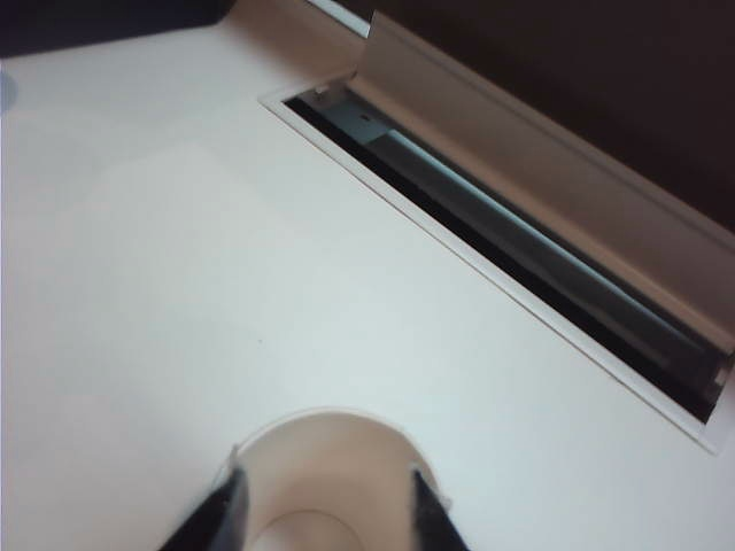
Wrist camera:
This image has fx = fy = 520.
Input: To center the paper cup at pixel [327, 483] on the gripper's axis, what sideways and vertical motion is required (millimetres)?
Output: left by 11 and down by 100
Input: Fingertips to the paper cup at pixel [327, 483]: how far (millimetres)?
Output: 124
